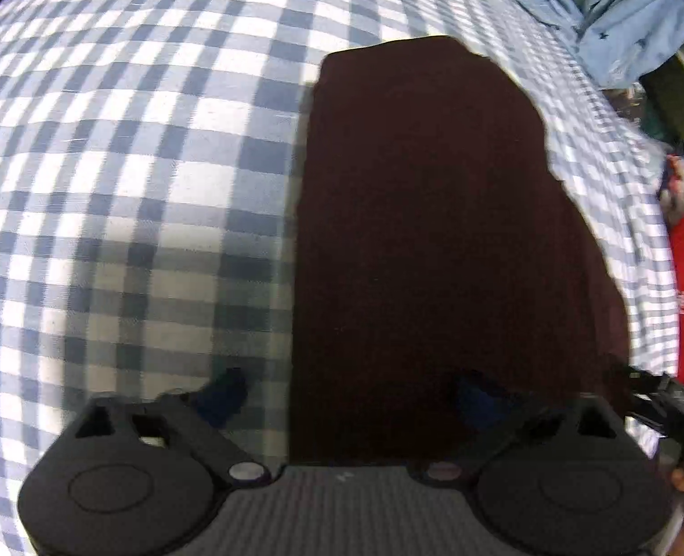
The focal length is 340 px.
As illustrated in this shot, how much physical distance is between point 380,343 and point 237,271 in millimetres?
80

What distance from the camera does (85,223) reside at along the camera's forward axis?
0.13 meters

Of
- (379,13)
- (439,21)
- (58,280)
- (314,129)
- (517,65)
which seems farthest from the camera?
(517,65)

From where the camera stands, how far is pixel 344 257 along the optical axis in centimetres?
17.4

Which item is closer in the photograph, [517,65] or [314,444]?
[314,444]

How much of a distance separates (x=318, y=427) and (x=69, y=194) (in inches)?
7.07

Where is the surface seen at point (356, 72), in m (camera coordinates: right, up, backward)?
(0.010, 0.147, -0.209)

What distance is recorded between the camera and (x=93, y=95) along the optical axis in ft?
0.48

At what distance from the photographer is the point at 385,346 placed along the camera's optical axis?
6.60 inches

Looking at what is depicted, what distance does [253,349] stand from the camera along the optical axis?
6.11 inches

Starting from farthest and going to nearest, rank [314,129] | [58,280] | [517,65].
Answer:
[517,65], [314,129], [58,280]

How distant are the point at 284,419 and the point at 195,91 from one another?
0.644ft

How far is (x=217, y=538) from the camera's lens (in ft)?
0.13

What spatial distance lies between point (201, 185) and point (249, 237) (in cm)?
4.0

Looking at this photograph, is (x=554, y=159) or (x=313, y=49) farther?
(x=554, y=159)

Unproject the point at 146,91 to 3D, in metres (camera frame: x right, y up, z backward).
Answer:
(-0.122, 0.118, -0.160)

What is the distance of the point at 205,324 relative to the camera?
14.9cm

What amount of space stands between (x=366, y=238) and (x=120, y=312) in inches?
5.15

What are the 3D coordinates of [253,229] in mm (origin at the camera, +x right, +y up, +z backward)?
(-45, 25, -169)

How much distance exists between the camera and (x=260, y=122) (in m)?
0.18

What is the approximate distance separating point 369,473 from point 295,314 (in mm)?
111

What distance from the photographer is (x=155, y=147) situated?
157 mm
